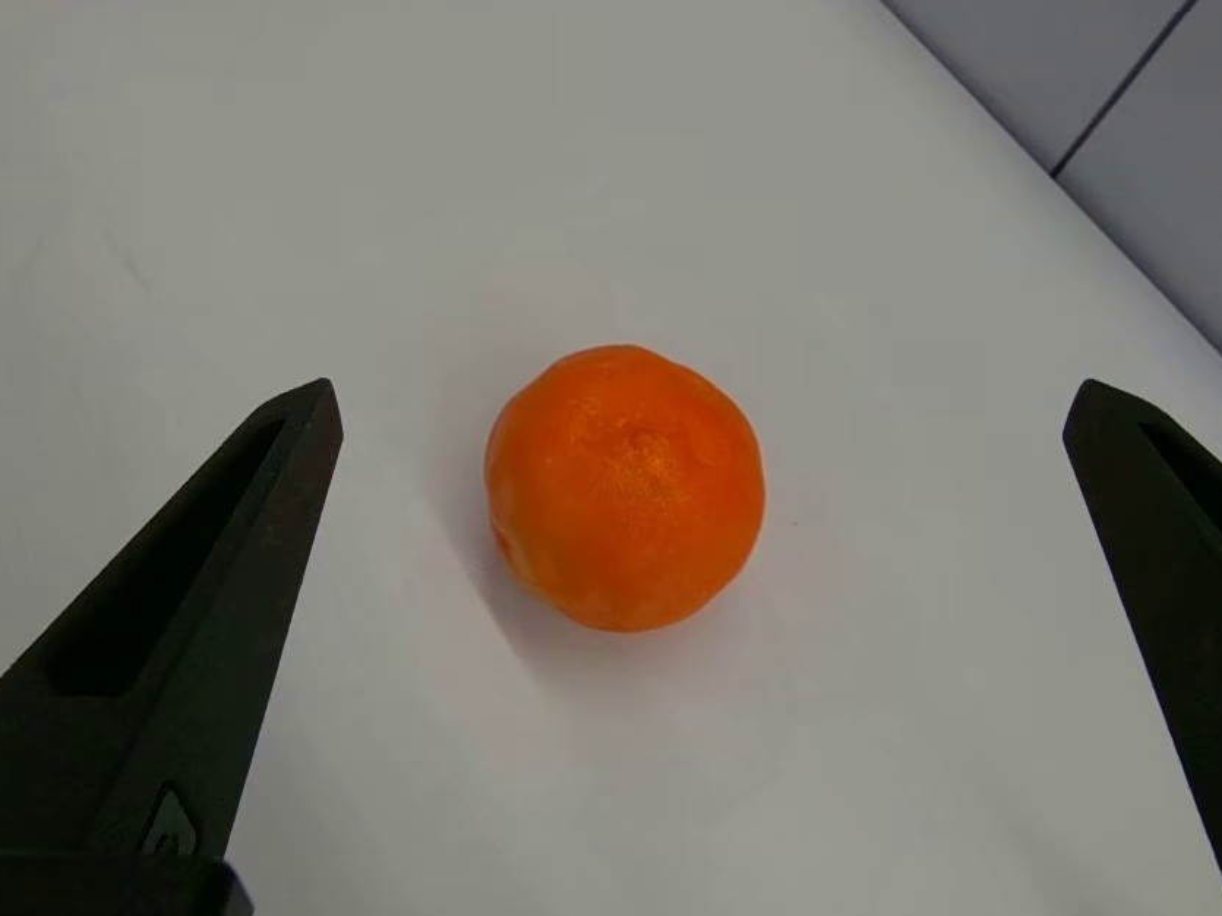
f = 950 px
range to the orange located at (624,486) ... 23.5 cm.
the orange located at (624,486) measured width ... 7.5 cm.
